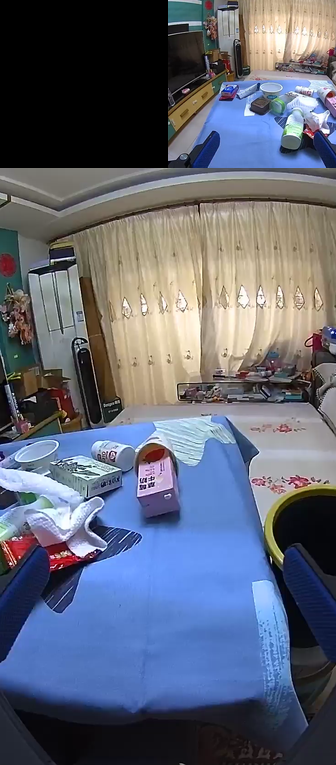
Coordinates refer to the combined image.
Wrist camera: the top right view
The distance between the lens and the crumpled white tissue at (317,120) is 327 mm.
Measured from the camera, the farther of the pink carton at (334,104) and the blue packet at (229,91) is the blue packet.
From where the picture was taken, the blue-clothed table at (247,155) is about 299 mm away.
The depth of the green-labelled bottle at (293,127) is 314 mm.
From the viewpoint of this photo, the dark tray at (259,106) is 452 mm away.
